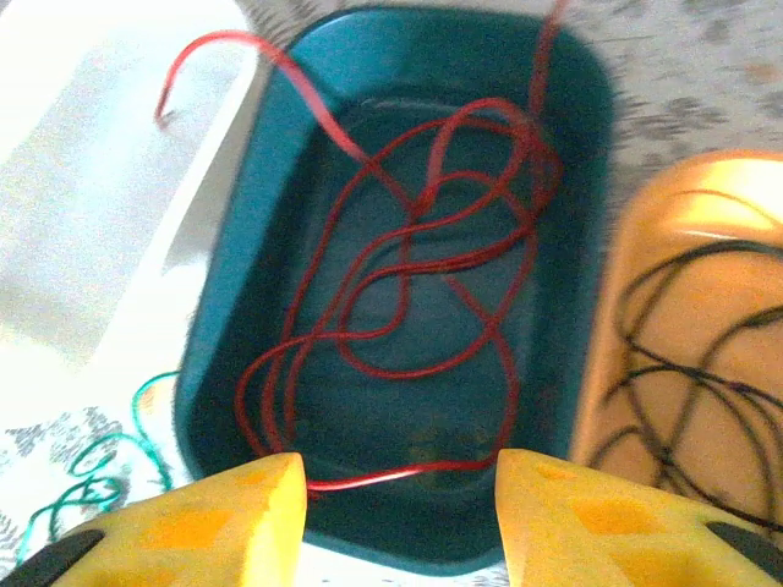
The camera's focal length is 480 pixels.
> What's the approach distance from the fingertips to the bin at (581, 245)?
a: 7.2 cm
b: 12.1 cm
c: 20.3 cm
b: 12.1 cm
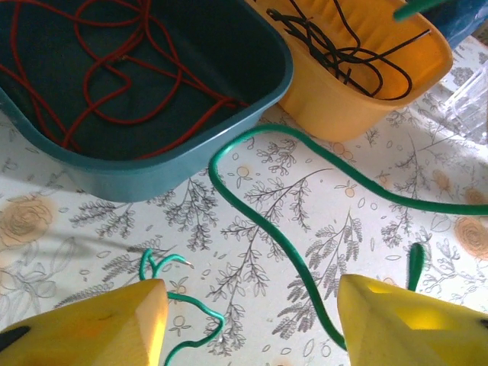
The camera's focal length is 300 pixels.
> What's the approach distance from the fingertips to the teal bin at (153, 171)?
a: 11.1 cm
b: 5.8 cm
b: 5.8 cm
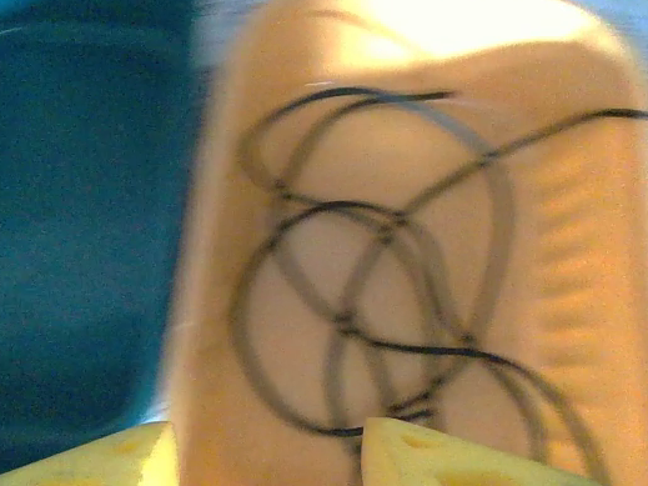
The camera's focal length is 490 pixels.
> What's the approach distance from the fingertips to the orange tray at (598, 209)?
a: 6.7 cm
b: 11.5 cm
b: 11.5 cm
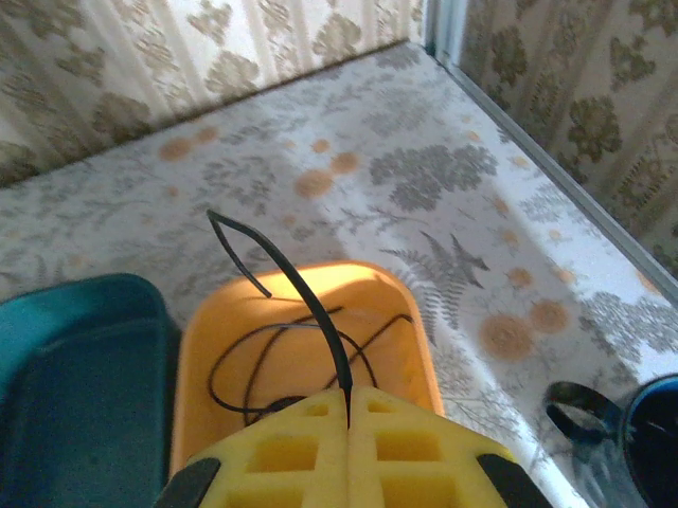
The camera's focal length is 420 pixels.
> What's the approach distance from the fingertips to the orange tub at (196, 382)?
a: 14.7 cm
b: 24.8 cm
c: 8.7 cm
a: 14.7 cm
